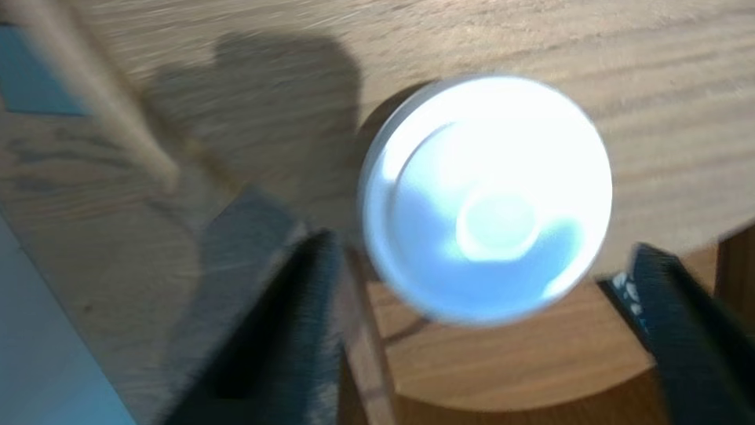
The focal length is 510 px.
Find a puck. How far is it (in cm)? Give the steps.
Pixel: (485, 199)
Endpoints: (362, 226), (610, 174)
Apparent size = √((610 - 362)² + (226 - 174)²) = 253 px
Real size ≈ 7.4 cm
Distance = focal length × real size / apparent size = 510 × 7.4 / 253 = 14.9 cm
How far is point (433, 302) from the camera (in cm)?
15.5
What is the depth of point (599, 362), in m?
0.381
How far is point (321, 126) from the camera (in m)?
0.190
